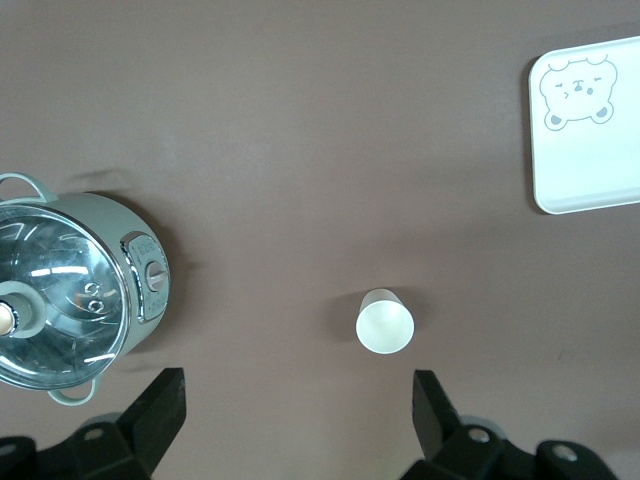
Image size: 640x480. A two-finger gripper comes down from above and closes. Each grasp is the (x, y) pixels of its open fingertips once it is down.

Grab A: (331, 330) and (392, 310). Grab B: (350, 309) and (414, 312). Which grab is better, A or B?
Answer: B

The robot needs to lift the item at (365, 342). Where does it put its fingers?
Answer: [[351, 325], [413, 308]]

